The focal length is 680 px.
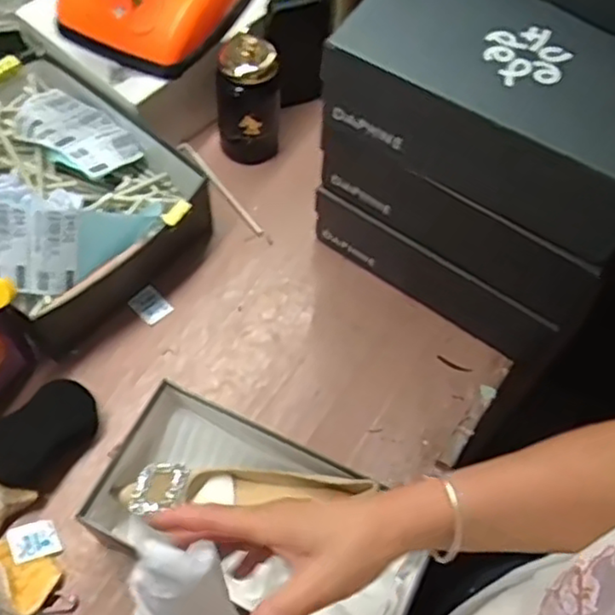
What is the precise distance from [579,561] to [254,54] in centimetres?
64.6

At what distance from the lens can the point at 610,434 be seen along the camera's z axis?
42.8 centimetres

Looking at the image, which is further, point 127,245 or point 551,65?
point 127,245

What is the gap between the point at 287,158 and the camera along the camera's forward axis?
3.017 feet

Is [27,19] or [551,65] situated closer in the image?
[551,65]

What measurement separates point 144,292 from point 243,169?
8.66 inches

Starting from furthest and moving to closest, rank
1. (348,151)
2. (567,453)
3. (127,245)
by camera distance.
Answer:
(127,245) > (348,151) > (567,453)

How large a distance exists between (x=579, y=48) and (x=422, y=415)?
0.375 metres

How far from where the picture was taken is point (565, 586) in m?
0.327

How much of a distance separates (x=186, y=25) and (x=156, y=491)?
0.523 m

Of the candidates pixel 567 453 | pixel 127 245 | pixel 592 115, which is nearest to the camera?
pixel 567 453

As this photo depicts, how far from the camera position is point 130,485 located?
0.635m

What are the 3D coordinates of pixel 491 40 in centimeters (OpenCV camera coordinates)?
(15.5, -22.5, 61.5)

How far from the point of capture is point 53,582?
628mm

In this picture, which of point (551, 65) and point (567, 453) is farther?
point (551, 65)

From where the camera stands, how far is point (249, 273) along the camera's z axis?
2.661 feet

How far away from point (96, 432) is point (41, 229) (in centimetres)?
22.1

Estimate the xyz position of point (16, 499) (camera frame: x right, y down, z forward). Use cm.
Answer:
(-28.6, 18.9, 64.5)

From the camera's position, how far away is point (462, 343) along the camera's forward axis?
2.586 ft

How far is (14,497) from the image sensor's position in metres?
0.645

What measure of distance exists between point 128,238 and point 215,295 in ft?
0.388

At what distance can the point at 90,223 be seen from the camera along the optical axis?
0.760 metres

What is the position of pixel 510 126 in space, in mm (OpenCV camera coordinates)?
(161, -142, 571)
